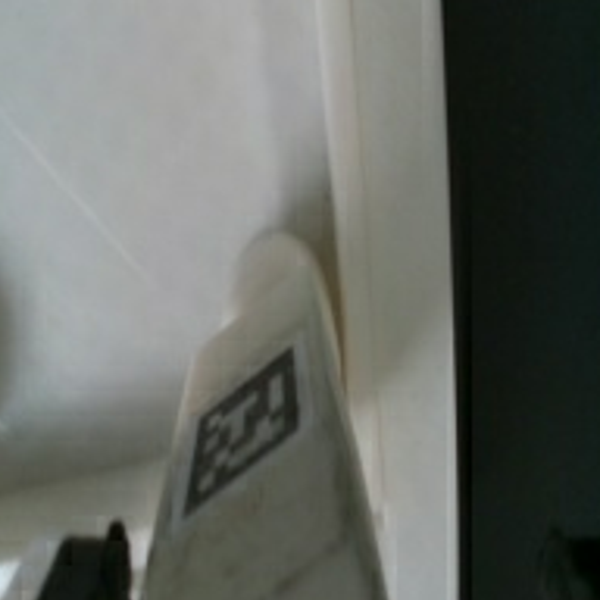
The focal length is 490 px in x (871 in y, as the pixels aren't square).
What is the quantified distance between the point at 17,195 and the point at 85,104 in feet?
0.08

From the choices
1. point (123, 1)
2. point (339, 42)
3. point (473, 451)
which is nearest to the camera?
point (339, 42)

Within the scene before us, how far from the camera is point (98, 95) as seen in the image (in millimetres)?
138

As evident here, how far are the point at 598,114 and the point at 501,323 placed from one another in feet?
0.14

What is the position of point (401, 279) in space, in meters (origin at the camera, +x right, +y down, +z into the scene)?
(0.025, -0.003, 0.123)

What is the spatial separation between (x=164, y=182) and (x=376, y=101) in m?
0.06

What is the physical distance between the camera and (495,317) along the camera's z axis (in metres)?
0.15

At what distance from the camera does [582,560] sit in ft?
0.25

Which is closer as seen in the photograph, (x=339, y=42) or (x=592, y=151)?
(x=339, y=42)

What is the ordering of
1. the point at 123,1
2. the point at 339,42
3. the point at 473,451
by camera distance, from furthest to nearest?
the point at 473,451, the point at 123,1, the point at 339,42

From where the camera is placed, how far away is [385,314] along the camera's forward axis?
4.90 inches

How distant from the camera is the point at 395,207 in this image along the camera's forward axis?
12.0cm

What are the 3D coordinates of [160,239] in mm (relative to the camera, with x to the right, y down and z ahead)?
(-41, -10, 145)

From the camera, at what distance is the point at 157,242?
5.69 inches

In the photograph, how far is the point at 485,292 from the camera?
0.501 feet

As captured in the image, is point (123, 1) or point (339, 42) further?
point (123, 1)

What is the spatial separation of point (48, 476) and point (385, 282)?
0.11 metres

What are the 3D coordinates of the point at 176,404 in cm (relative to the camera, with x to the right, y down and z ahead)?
(-3.8, 1.8, 15.3)

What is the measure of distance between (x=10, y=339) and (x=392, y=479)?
114mm

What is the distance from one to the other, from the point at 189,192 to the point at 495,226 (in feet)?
0.30

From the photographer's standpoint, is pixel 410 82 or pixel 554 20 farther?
pixel 554 20

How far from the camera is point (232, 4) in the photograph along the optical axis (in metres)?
0.14

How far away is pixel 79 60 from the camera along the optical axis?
136 millimetres
